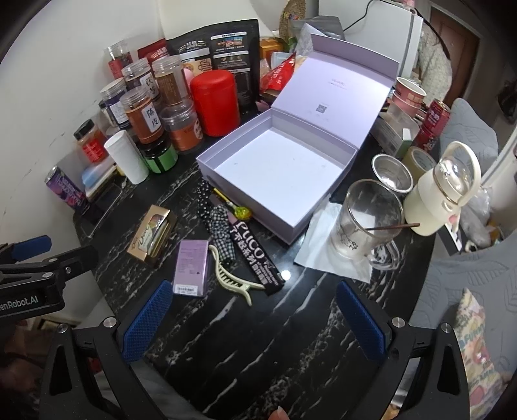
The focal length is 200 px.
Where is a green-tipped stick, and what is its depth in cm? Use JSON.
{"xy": [237, 208], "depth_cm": 32.7}
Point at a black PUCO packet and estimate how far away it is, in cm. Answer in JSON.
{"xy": [257, 255], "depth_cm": 28.3}
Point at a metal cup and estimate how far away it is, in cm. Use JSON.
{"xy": [393, 173], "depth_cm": 34.2}
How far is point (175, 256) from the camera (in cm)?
32.0
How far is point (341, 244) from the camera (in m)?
0.268
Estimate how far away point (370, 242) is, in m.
0.215
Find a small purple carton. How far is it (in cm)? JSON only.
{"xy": [191, 268], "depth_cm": 29.2}
